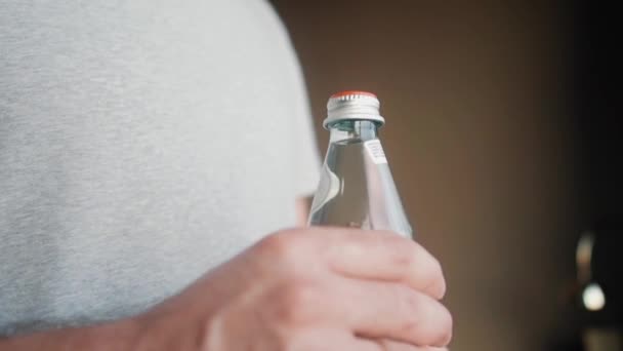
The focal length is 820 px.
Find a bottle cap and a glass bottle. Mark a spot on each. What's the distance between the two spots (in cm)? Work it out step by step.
Bottle cap: pixel (352, 108), depth ≈ 42.5 cm
Glass bottle: pixel (357, 169), depth ≈ 44.8 cm
Difference in the image plane ≈ 3.2 cm
Depth difference = 44.8 - 42.5 = 2.3 cm
Straight-line distance = √(difference in the image plane² + depth difference²) = √(3.2² + 2.3²) = 3.9 cm
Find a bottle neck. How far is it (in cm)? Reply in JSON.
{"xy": [352, 130], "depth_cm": 45.1}
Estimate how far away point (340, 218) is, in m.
0.44
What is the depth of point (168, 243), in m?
0.53
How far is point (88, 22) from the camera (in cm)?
53.1
